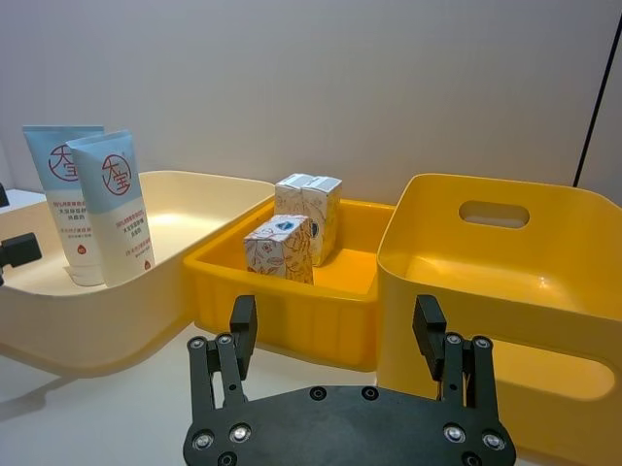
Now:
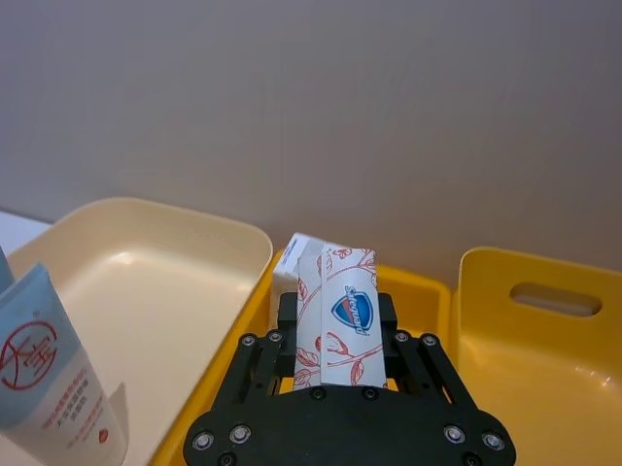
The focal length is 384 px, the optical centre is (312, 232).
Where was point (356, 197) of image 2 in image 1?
[338, 146]
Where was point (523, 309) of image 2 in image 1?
[470, 226]
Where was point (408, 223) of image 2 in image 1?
[377, 163]
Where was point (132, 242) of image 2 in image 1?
[172, 207]
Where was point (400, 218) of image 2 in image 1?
[371, 160]
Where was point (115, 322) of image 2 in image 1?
[155, 247]
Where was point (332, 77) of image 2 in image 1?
[318, 58]
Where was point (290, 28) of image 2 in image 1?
[290, 30]
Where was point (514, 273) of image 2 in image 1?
[458, 193]
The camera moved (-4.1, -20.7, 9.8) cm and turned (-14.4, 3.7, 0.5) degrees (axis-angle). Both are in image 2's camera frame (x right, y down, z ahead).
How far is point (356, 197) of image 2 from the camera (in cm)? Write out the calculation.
Match in image 1: (338, 146)
Lens distortion: small
Corrected for the turn = (338, 146) rotated by (14.4, -3.7, -0.5) degrees = (313, 36)
Shift in y = 36 - 197 = -161 px
Pixels from centre = 36 - 232 = -196 px
Depth = (focal length * move down - pixels from centre * move ahead) / shift = (384 * (-20.7) - (-196) * 9.8) / (-161) = (-7948.8 - (-1920.8)) / (-161) = -6028 / (-161) = 37.4 cm
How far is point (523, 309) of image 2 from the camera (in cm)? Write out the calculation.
Match in image 1: (470, 226)
Lens distortion: small
Corrected for the turn = (470, 226) rotated by (14.4, -3.7, -0.5) degrees = (446, 127)
Shift in y = 127 - 309 = -182 px
Pixels from centre = 127 - 232 = -105 px
Depth = (focal length * move down - pixels from centre * move ahead) / shift = (384 * (-20.7) - (-105) * 9.8) / (-182) = (-7948.8 - (-1029)) / (-182) = -6919.8 / (-182) = 38.0 cm
